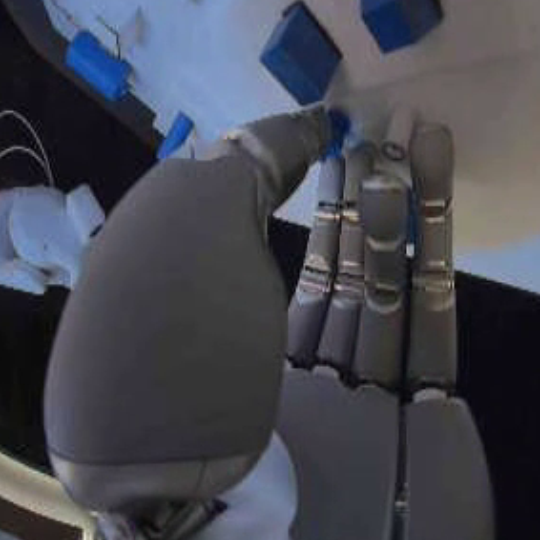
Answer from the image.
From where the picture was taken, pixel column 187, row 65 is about 13 centimeters away.
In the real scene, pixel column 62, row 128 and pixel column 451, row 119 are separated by 64 centimeters, point to point.
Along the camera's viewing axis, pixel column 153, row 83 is 18 centimeters out.
